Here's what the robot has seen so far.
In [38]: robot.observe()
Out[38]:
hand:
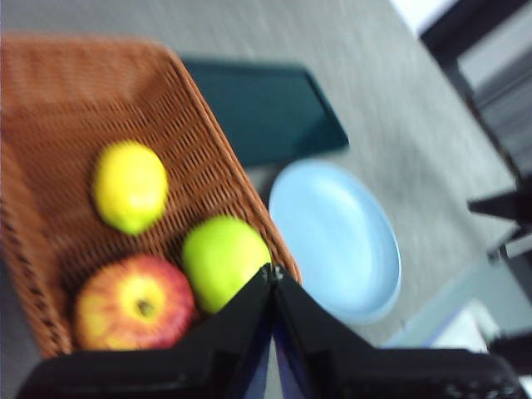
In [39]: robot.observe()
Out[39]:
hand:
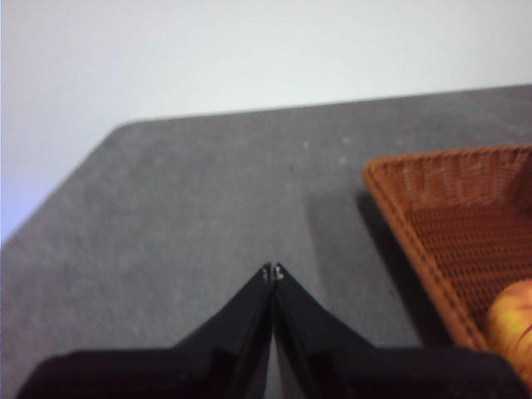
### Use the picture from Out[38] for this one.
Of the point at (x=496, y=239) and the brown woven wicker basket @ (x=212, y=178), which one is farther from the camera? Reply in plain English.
Comparing the brown woven wicker basket @ (x=212, y=178) with the point at (x=496, y=239), the object at greater depth is the point at (x=496, y=239).

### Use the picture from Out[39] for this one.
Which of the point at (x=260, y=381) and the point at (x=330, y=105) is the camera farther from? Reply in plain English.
As for the point at (x=260, y=381) and the point at (x=330, y=105), the farther away is the point at (x=330, y=105).

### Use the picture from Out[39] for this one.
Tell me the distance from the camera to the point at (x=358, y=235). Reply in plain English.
The depth of the point at (x=358, y=235) is 0.394 m.

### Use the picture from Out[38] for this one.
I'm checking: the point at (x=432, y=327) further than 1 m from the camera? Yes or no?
no

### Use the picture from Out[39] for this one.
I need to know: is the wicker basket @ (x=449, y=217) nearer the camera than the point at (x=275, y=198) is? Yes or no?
yes

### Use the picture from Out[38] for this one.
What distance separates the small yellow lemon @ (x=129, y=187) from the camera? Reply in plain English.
Measured from the camera, the small yellow lemon @ (x=129, y=187) is 0.289 m away.

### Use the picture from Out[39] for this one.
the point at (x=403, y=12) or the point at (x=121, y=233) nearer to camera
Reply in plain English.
Of the point at (x=121, y=233) and the point at (x=403, y=12), the one nearer the lens is the point at (x=121, y=233).

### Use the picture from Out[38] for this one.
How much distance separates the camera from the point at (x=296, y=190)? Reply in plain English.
The point at (x=296, y=190) is at a depth of 0.468 m.

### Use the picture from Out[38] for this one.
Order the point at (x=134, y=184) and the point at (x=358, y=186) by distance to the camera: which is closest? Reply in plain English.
Depth-wise, of the point at (x=134, y=184) and the point at (x=358, y=186), the nearer is the point at (x=134, y=184).

